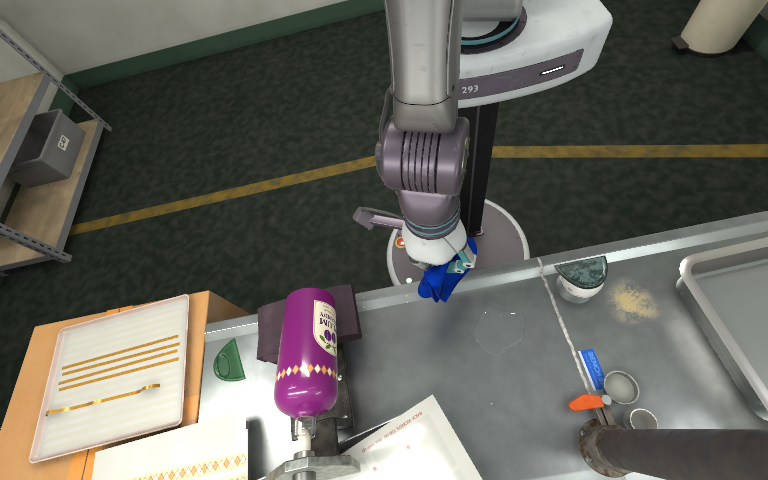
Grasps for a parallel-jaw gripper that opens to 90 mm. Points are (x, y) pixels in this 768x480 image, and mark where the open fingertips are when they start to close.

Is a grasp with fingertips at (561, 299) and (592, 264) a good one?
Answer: No

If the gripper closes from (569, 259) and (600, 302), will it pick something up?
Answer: Yes

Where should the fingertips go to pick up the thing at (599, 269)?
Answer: [[574, 259], [589, 304]]

